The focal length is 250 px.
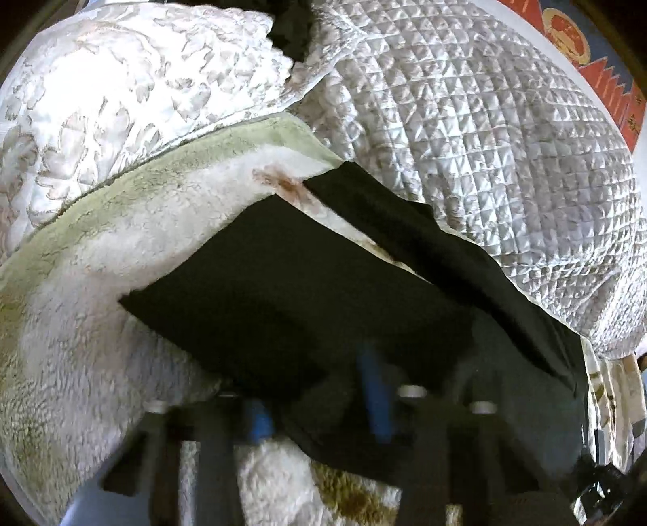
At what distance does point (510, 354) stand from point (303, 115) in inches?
17.09

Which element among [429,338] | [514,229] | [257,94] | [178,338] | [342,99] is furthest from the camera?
[514,229]

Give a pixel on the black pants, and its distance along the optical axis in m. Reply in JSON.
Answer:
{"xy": [307, 308], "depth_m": 0.138}

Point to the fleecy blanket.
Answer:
(101,291)

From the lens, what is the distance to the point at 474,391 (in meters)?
0.141

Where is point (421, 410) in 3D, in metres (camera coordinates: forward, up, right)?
(0.070, -0.044, 0.034)

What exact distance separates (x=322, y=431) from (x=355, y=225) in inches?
7.20

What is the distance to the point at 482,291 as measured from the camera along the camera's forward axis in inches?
8.40

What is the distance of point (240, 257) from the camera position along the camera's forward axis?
13.9cm

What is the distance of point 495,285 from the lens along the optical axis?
0.725 ft

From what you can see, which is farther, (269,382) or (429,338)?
(429,338)

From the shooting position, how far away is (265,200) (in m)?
0.181

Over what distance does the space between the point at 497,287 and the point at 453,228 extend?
183 mm

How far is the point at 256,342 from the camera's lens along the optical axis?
11.2 cm

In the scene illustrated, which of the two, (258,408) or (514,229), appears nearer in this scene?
(258,408)

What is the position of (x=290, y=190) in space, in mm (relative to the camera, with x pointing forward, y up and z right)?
(214, 79, -27)

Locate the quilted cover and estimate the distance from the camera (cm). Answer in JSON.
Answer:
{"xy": [485, 154], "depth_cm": 31.0}

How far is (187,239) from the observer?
0.130 m

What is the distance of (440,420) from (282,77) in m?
0.420

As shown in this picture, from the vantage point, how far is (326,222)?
21.3cm
